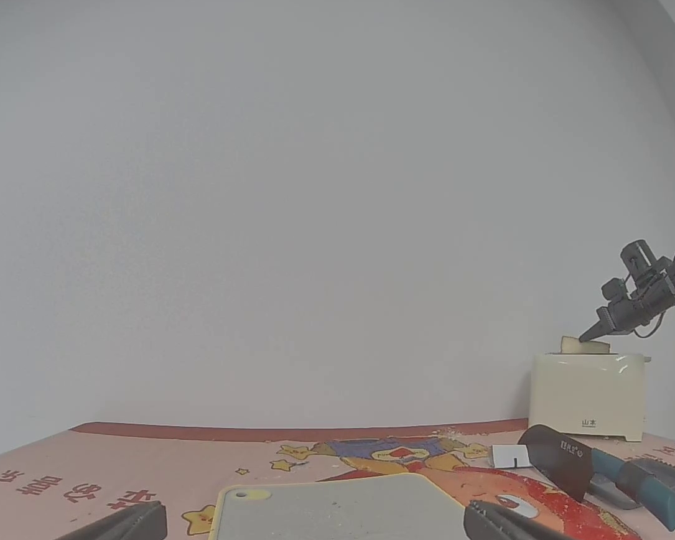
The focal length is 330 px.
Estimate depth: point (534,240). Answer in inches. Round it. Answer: 30 in
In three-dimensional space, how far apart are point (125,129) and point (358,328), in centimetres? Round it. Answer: 76 cm
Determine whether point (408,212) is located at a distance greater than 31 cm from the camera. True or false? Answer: True
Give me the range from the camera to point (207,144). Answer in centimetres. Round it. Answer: 74 cm
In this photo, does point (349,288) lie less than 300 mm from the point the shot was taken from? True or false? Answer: False
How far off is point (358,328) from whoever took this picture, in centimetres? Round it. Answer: 67 cm
